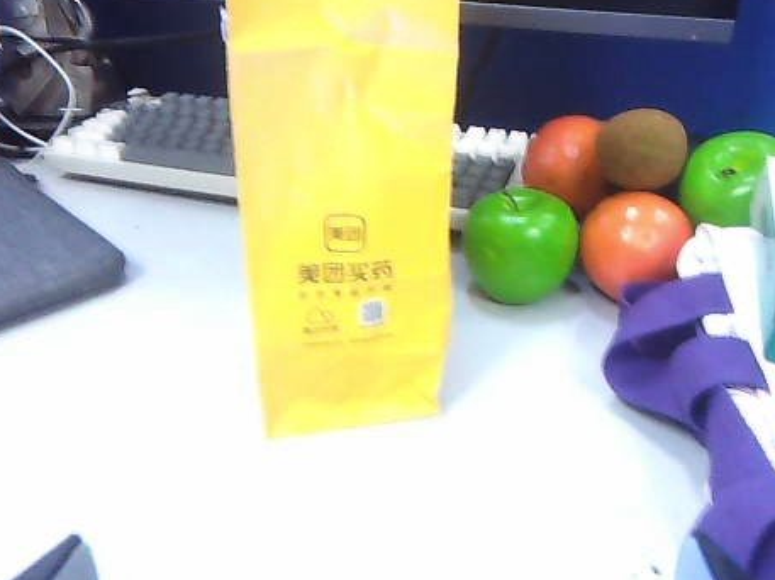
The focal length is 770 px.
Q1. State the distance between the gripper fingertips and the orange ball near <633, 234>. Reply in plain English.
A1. The straight-line distance between the gripper tips and the orange ball near <633, 234> is 42.7 centimeters.

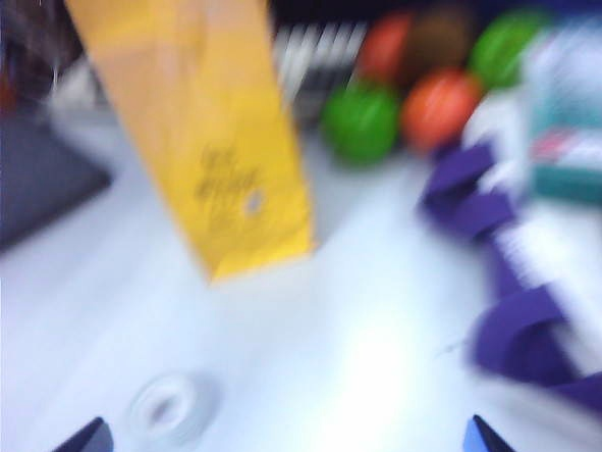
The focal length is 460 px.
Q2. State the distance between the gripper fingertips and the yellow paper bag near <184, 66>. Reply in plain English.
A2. The straight-line distance between the gripper tips and the yellow paper bag is 23.0 centimeters.

